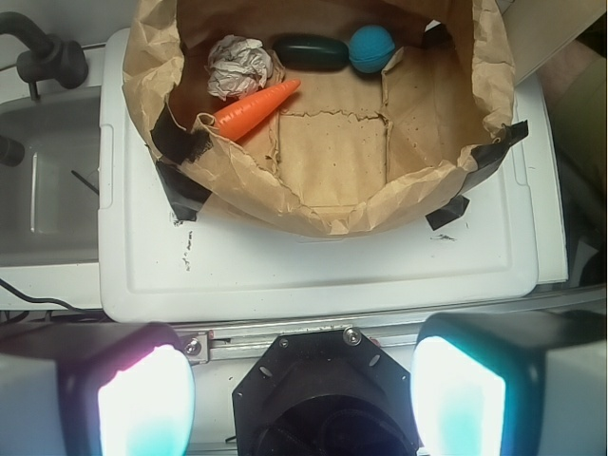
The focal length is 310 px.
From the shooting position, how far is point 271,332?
0.914 feet

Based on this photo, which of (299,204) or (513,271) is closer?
(299,204)

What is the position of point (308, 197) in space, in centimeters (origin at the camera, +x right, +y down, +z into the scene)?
(1.8, -3.2, 28.6)

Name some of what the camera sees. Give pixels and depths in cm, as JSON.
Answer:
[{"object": "metal rail", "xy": [380, 332], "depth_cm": 27.9}, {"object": "carrot", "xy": [255, 108], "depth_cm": 27.4}, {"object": "grey basin", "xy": [47, 190], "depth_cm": 30.5}, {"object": "bag", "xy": [342, 203], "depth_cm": 28.5}]

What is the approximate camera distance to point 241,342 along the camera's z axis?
10.95 inches

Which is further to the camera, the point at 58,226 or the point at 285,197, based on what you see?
the point at 58,226

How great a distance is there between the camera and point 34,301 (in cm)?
28.9

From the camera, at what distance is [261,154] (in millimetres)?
285

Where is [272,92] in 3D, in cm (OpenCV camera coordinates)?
(-1.5, -12.4, 27.5)

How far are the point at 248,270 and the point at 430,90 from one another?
0.780 ft

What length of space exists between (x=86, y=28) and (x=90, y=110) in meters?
0.087

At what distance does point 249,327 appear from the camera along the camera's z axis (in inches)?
10.97

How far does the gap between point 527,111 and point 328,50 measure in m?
0.212

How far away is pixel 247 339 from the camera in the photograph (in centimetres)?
27.8

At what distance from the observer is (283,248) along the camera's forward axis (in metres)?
0.284

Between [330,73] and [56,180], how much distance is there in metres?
0.295

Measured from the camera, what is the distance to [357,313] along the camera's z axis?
28.1cm

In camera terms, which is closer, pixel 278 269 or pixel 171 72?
pixel 171 72
